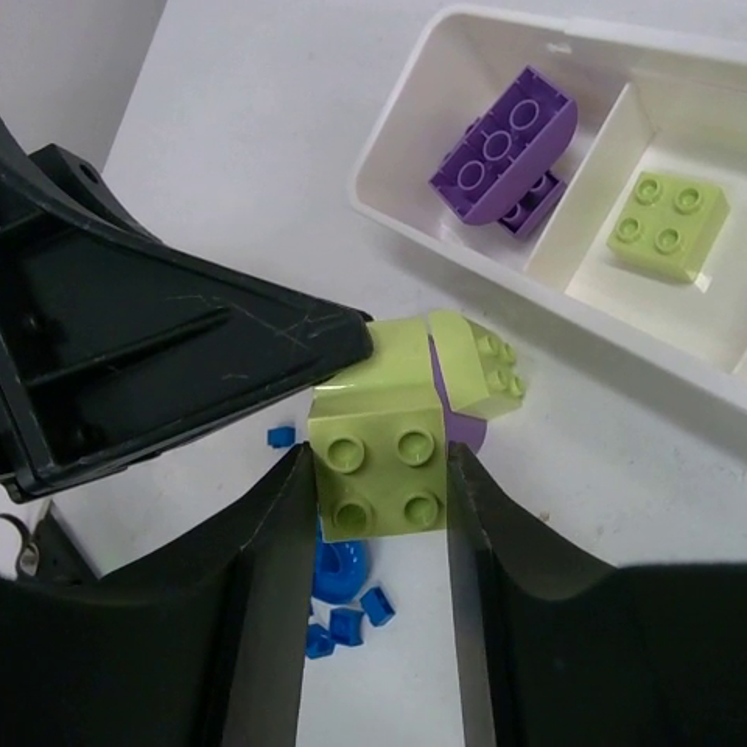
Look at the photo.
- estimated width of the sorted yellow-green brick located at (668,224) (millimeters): 35
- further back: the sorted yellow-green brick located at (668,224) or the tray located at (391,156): tray
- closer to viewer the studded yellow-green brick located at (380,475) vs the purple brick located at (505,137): studded yellow-green brick
